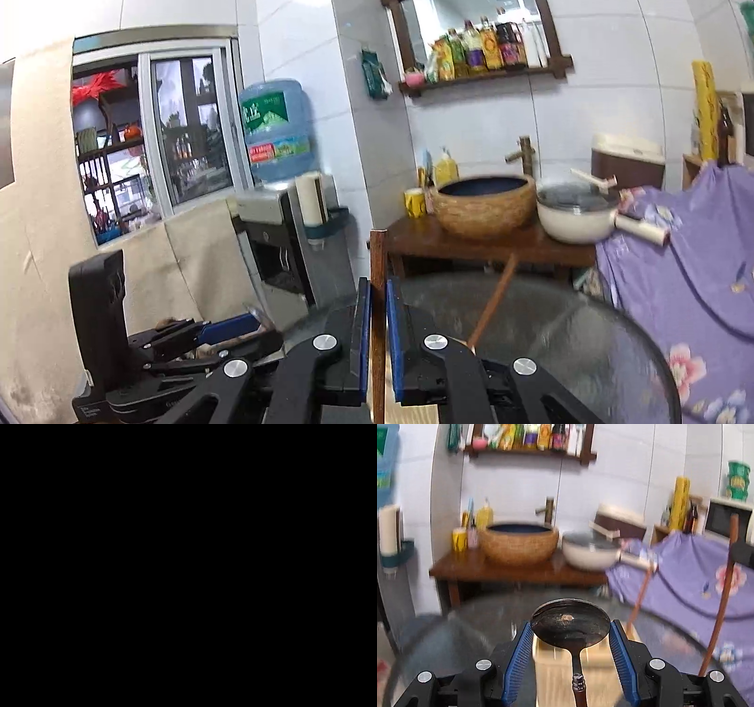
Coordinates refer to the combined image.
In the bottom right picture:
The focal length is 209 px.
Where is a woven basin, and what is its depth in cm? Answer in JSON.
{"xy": [520, 543], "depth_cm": 81.2}
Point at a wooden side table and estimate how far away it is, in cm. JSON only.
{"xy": [517, 572], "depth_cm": 84.5}
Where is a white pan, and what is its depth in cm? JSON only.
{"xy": [592, 555], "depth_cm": 87.1}
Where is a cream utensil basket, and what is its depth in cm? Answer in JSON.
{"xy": [554, 688], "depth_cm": 25.2}
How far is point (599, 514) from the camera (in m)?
1.123
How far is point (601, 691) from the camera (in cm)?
26.0
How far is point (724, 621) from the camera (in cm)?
64.9
